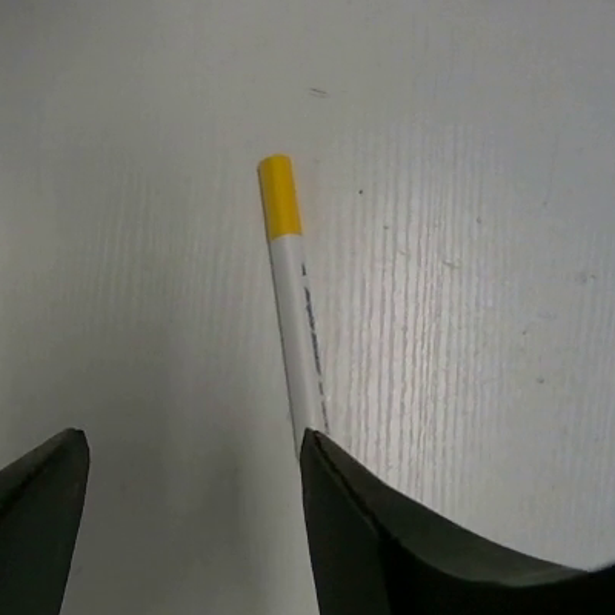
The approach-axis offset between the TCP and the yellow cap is 11.5 centimeters.
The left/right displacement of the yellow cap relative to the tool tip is 2.7 centimeters right.
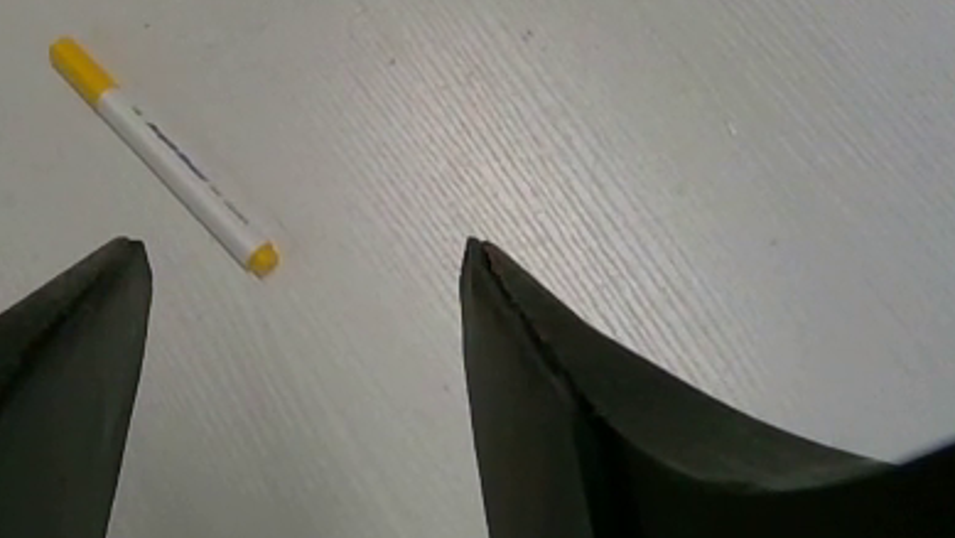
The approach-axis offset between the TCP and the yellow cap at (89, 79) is 17.5 centimeters.
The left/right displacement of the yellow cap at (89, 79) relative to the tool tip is 9.3 centimeters left.
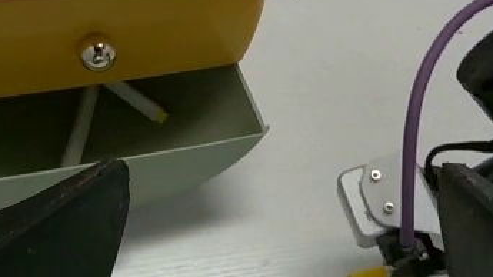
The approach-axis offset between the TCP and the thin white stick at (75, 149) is 15.5 centimeters.
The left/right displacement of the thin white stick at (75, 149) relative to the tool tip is 16.1 centimeters left.
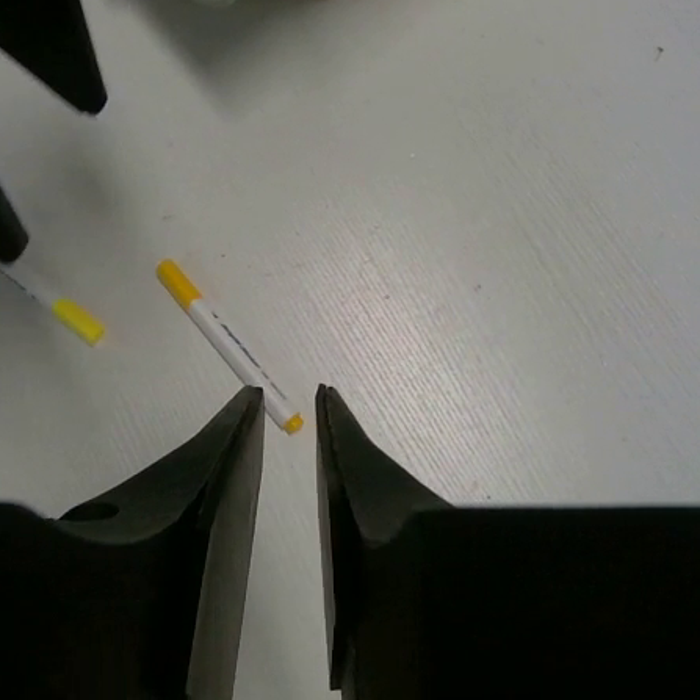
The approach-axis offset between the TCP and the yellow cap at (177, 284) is 16.1 centimeters.
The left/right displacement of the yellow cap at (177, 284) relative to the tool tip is 7.3 centimeters left.
